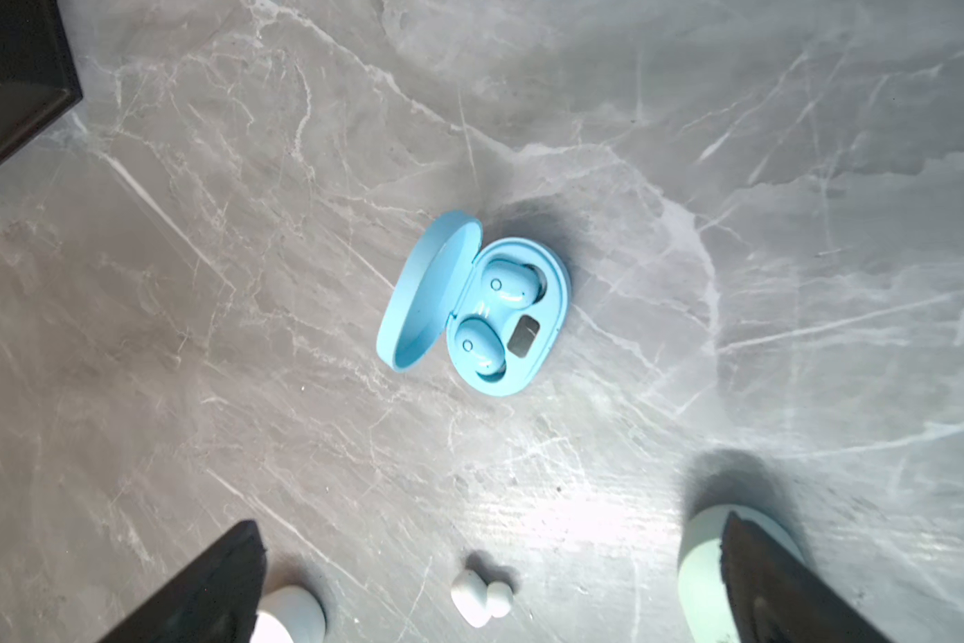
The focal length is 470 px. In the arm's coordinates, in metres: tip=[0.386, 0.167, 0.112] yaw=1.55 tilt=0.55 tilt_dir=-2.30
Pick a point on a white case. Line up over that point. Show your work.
White case: pixel (290, 631)
Spot straight below the gripper: (601, 392)
Gap right in the image ≈ -0.151 m
Gap up in the image ≈ -0.136 m
Image right, in the arm's axes = (cos(yaw), sin(yaw)) = (cos(1.55), sin(1.55)) = (0.021, 1.000)
Image up, in the arm's axes = (-sin(yaw), cos(yaw)) = (-1.000, 0.021)
Move = gap right · image right + gap up · image up = -0.151 · (0.021, 1.000) + (-0.136) · (-1.000, 0.021) = (0.133, -0.154) m
Target = tip + move = (0.386, 0.167) + (0.133, -0.154) = (0.519, 0.013) m
Length of the move = √(0.133² + (-0.154)²) = 0.203 m
Lined up before moving (within 0.02 m)? 0.203 ≥ 0.02, so no
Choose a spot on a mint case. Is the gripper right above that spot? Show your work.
Mint case: pixel (701, 565)
Spot straight below the gripper: (601, 392)
Gap right in the image ≈ 0.038 m
Gap up in the image ≈ -0.041 m
Image right, in the arm's axes = (cos(yaw), sin(yaw)) = (cos(1.55), sin(1.55)) = (0.021, 1.000)
Image up, in the arm's axes = (-sin(yaw), cos(yaw)) = (-1.000, 0.021)
Move = gap right · image right + gap up · image up = 0.038 · (0.021, 1.000) + (-0.041) · (-1.000, 0.021) = (0.042, 0.037) m
Target = tip + move = (0.386, 0.167) + (0.042, 0.037) = (0.428, 0.204) m
Length of the move = √(0.042² + 0.037²) = 0.056 m
Lined up (within 0.02 m)? 0.056 ≥ 0.02, so no
